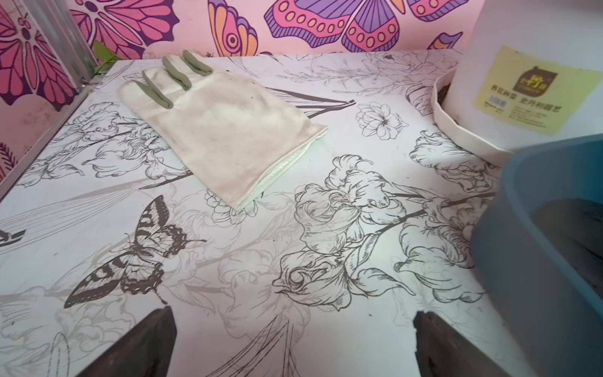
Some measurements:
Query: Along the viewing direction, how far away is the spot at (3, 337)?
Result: 0.151m
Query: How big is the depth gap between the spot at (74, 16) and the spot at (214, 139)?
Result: 0.105m
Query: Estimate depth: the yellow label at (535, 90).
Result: 0.194m
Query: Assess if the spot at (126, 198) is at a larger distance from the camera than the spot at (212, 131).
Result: no
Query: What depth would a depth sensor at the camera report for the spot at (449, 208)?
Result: 0.216m
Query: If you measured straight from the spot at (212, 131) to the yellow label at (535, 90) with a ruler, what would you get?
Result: 0.281m
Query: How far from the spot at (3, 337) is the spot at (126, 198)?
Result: 0.106m
